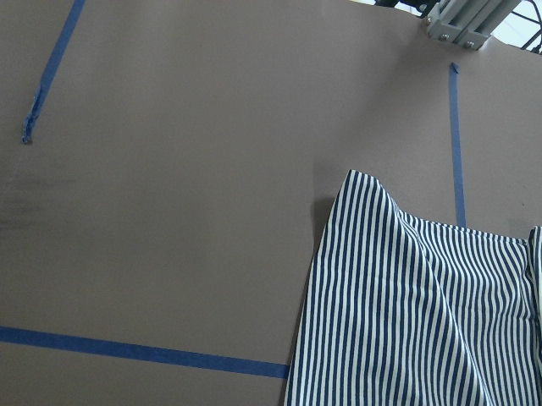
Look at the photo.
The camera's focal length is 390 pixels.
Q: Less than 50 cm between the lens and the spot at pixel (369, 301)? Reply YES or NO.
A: YES
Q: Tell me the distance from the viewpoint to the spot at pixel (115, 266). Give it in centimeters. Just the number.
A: 30.1
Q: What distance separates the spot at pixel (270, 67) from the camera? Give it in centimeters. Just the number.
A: 39.8
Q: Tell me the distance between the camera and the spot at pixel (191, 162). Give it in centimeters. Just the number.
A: 34.4
